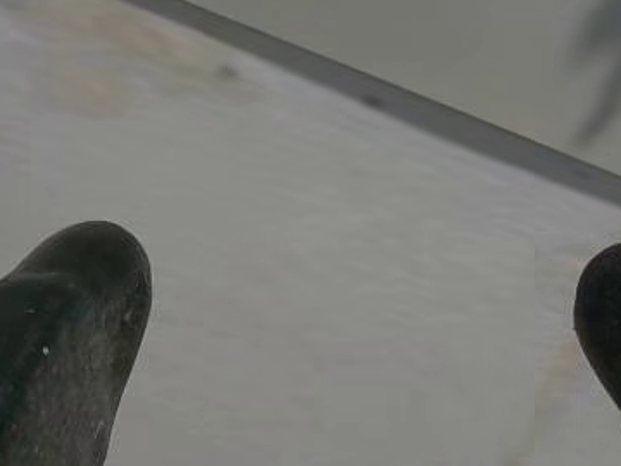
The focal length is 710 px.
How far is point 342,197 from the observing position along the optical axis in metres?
0.283

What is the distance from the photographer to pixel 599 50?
243 mm

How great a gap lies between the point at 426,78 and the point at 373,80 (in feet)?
0.065

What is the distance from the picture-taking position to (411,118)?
26.4 cm

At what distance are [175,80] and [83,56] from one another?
3.7 cm

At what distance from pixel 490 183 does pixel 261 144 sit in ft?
0.300

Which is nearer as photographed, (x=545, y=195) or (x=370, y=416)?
(x=545, y=195)

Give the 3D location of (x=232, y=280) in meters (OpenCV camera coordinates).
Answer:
(-0.034, 0.021, 0.305)

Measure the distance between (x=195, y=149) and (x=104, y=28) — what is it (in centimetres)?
5.7

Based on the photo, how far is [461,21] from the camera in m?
0.244

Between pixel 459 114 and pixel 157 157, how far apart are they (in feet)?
0.397

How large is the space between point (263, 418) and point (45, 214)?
0.137m

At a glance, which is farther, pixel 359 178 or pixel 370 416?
pixel 370 416

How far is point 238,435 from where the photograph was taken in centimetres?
34.2

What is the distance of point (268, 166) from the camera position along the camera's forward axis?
28.0 cm

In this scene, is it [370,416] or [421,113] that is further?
[370,416]

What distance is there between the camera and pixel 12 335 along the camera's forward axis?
70 millimetres

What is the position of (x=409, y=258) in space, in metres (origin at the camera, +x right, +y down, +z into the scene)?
(0.041, 0.010, 0.292)

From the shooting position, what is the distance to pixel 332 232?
0.952ft

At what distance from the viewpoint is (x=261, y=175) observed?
282 millimetres

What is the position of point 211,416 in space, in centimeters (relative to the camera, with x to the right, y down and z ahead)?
(-4.7, 8.8, 33.9)
